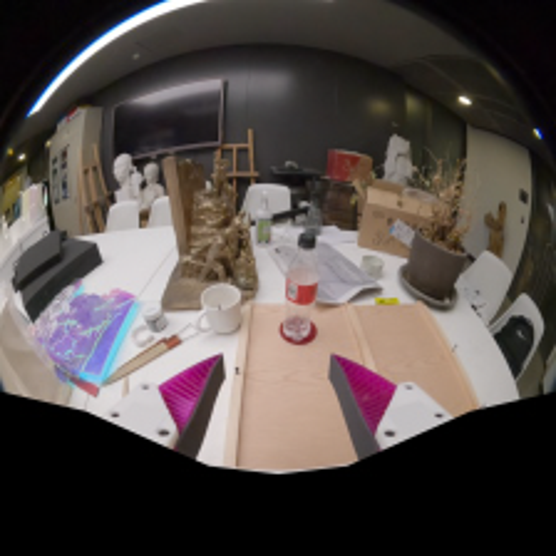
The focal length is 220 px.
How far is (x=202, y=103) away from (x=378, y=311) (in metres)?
2.527

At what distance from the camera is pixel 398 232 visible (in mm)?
840

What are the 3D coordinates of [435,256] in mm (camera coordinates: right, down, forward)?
(482, -61, 539)

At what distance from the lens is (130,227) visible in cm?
149.0

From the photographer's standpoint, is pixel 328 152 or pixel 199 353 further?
pixel 328 152

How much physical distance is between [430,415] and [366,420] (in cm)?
3.2

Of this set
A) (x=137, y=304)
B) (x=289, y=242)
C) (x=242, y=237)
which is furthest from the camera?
(x=289, y=242)

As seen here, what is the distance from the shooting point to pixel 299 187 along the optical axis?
227.2cm

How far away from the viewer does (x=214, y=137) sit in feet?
6.268

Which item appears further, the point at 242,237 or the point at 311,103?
the point at 311,103

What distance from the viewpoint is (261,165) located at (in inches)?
87.08

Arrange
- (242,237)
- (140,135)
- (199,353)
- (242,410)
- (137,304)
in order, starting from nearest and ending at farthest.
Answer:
1. (242,410)
2. (199,353)
3. (137,304)
4. (242,237)
5. (140,135)

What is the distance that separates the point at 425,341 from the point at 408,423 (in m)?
0.547

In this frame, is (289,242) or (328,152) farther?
(328,152)

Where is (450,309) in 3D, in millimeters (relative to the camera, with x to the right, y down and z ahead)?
(608, 115, 581)

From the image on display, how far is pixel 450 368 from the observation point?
1.248 feet

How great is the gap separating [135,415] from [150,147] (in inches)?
108.44

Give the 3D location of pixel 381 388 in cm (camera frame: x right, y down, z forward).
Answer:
(5.6, 6.1, 9.8)

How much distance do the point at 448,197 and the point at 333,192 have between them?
1648 millimetres

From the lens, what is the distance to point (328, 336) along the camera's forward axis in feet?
1.629

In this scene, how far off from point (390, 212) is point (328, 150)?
1.613 meters

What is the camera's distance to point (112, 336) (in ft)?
1.277

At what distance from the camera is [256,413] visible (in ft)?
1.077
